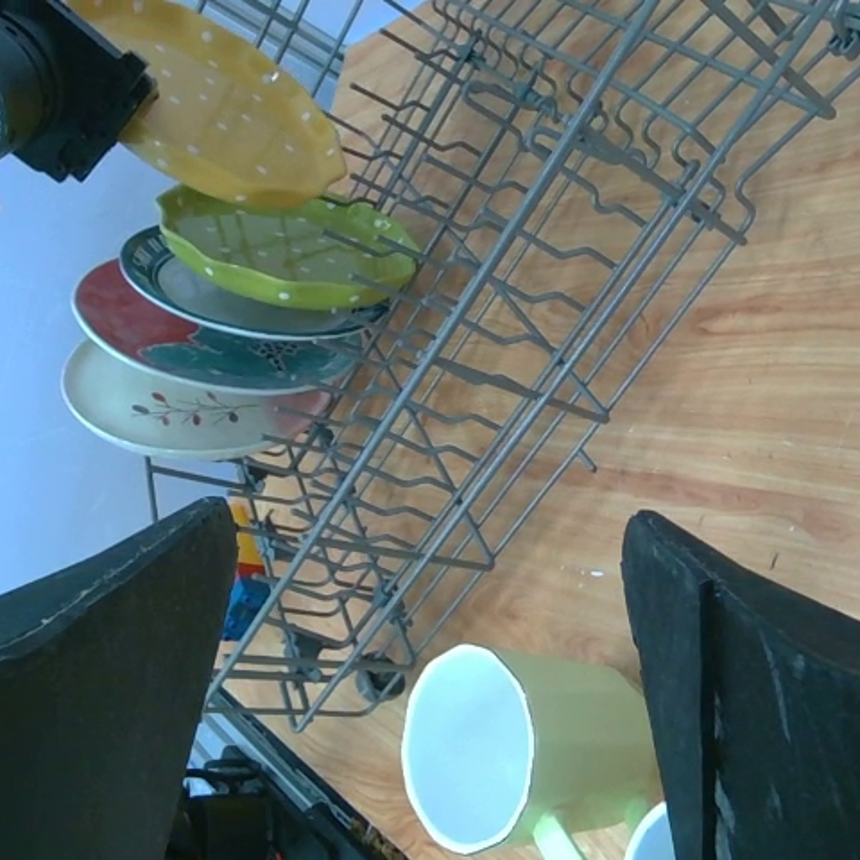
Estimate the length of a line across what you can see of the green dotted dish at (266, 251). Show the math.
Real span: about 17.2 cm
Edges: (167, 242), (414, 261)
Apparent span = sqrt((414 - 167)^2 + (261 - 242)^2) = 248 px
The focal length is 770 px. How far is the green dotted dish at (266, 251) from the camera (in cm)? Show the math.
Depth = focal length * real span / apparent span = 770 * 17.2 / 248 = 53.4 cm
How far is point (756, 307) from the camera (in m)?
0.395
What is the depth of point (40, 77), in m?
0.333
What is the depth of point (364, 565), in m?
0.529
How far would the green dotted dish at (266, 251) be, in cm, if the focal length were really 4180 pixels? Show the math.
Depth = focal length * real span / apparent span = 4180 * 17.2 / 248 = 289.9 cm
